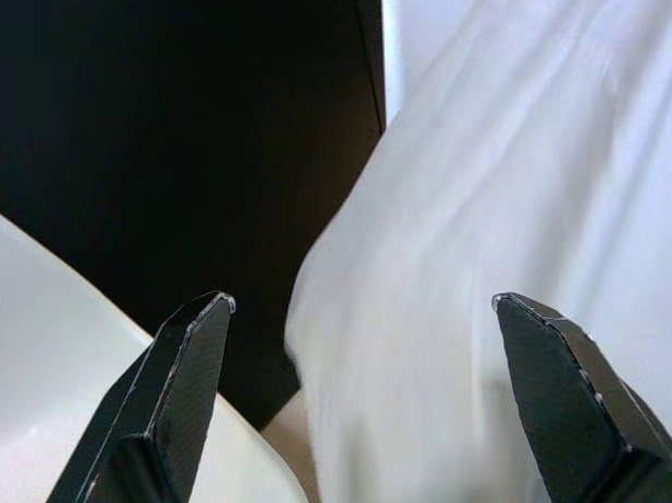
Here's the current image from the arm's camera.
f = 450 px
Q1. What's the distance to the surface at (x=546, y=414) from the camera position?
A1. 0.089 m

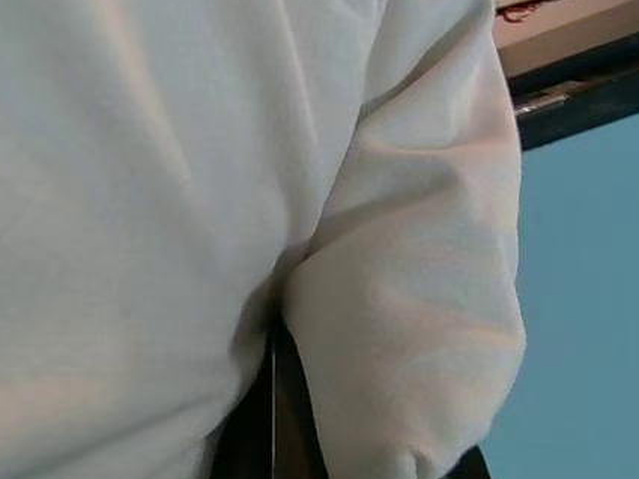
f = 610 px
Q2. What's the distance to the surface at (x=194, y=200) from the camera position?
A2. 0.068 m

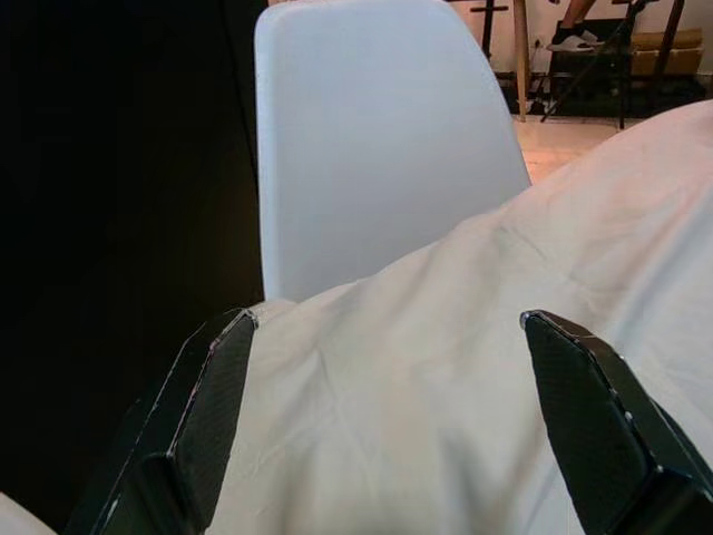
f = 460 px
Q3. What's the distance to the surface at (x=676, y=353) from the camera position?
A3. 0.232 m

